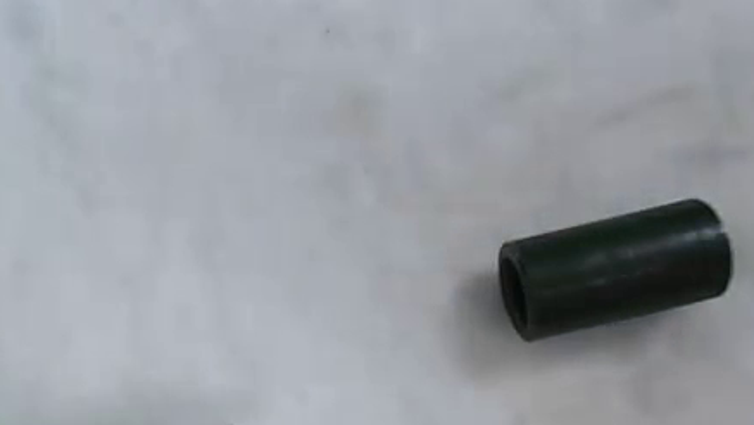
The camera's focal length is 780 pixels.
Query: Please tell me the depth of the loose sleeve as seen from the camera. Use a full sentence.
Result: From the viewpoint of this photo, the loose sleeve is 5.1 inches away.
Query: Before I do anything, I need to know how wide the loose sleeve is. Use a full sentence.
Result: The estimated width of the loose sleeve is 0.7 inches.
